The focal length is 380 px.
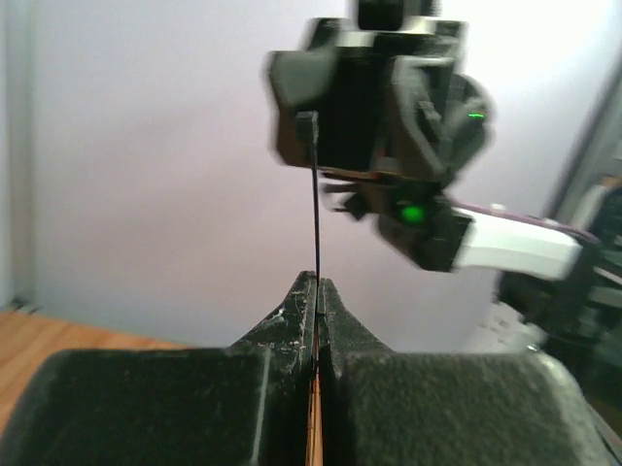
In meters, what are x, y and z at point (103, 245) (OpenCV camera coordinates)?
(-0.439, 0.018, 0.774)

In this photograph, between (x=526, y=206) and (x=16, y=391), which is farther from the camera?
(x=526, y=206)

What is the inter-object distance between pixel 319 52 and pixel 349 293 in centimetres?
64.7

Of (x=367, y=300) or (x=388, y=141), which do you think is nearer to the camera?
(x=388, y=141)

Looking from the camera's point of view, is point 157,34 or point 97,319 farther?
point 97,319

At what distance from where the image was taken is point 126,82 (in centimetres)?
66.8

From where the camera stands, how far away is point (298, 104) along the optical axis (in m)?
0.18

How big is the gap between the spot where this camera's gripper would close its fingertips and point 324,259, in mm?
632

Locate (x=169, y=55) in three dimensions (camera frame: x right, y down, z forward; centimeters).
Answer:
(-25.6, -31.4, 65.3)

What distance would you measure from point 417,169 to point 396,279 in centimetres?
61.9

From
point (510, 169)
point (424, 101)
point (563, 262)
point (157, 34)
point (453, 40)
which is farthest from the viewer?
point (510, 169)

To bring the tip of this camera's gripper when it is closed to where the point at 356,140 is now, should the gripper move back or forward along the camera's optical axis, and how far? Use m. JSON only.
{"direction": "forward", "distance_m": 0.075}

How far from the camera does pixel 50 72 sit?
0.66 meters

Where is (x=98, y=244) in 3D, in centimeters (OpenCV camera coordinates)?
(-44.8, 1.6, 77.3)

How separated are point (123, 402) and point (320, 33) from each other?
24.6 cm

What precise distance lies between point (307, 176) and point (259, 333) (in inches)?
25.89

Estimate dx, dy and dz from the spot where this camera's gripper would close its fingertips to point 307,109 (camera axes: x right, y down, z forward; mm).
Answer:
(-4, -84, 46)

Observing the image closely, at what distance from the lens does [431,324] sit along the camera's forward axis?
2.757 ft

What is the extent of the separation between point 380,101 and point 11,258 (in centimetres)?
85.2

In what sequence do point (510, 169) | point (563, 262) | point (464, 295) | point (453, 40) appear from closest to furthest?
point (453, 40) < point (563, 262) < point (510, 169) < point (464, 295)

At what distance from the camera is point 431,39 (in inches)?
8.58

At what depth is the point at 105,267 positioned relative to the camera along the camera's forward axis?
2.593 ft

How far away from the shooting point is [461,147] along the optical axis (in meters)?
0.32

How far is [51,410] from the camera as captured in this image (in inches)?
1.20

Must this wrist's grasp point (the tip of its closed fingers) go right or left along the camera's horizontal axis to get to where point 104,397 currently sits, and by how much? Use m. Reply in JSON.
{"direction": "left", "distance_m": 0.017}

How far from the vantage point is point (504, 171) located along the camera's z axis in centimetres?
73.8

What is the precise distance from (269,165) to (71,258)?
46.4cm
